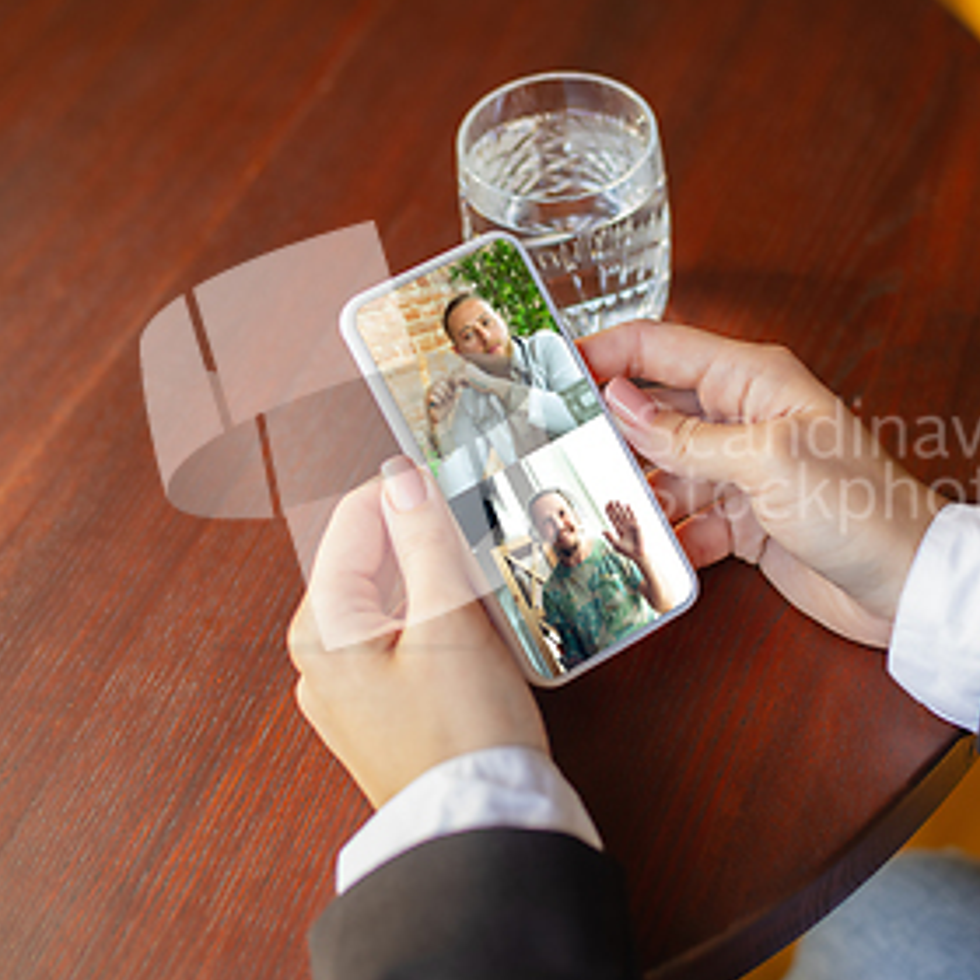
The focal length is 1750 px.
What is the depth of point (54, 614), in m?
0.610
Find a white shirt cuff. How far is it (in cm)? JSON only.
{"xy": [467, 806], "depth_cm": 53.3}
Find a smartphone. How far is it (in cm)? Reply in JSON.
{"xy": [519, 456], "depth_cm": 59.7}
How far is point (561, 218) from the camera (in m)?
0.630
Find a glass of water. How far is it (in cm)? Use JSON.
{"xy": [572, 190], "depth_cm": 67.8}
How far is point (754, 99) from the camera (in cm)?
76.6
